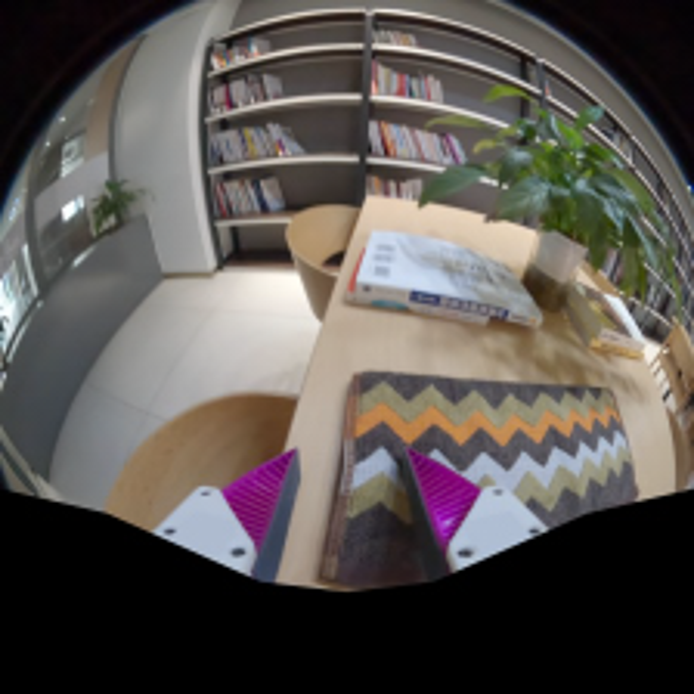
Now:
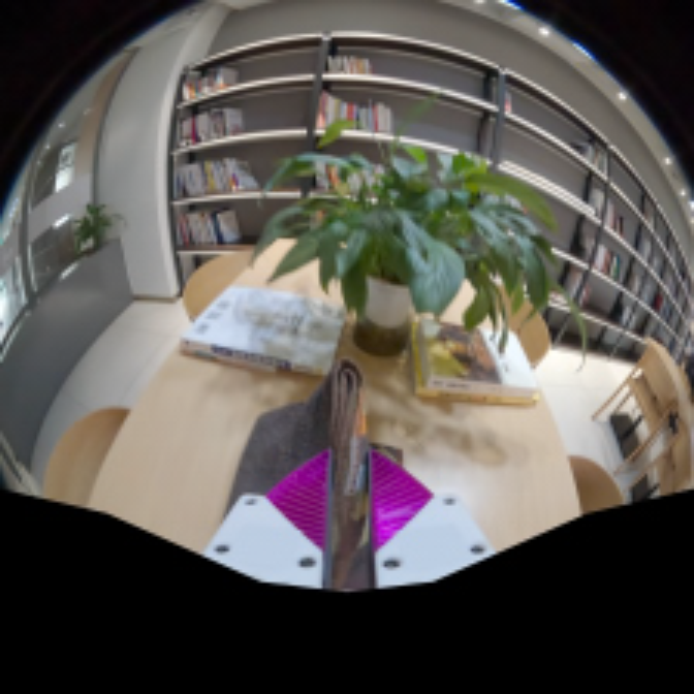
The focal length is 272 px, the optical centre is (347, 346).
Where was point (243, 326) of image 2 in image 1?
[433, 272]
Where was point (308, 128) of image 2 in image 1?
[363, 94]
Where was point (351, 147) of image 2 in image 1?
[403, 115]
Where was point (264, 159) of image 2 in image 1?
[308, 125]
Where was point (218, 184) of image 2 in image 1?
[260, 150]
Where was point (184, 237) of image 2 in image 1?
[221, 207]
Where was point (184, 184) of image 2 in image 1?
[219, 152]
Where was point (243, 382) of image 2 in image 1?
[459, 336]
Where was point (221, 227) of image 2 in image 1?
[265, 195]
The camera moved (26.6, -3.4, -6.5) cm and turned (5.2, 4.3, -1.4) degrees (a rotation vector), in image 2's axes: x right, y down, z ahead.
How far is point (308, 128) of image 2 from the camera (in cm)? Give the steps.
In image 1: (363, 94)
Lens distortion: too large to triangulate
Estimated depth: about 114.5 cm
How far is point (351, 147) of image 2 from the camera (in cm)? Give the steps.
In image 1: (403, 115)
Lens distortion: too large to triangulate
Estimated depth: about 143.0 cm
